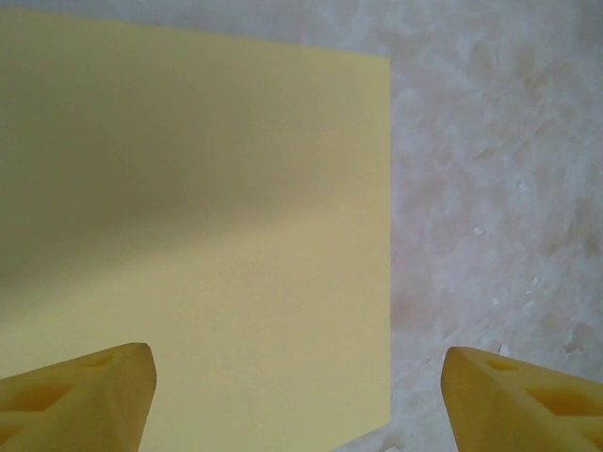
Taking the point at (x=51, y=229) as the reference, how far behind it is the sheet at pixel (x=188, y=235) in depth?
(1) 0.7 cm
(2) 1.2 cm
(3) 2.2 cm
(3) 2.2 cm
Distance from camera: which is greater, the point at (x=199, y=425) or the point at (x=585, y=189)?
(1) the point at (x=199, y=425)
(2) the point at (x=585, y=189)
(2) the point at (x=585, y=189)
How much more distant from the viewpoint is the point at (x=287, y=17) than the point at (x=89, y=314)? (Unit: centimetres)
2.2 cm
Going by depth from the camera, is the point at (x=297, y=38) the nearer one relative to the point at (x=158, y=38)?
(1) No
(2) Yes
(1) No
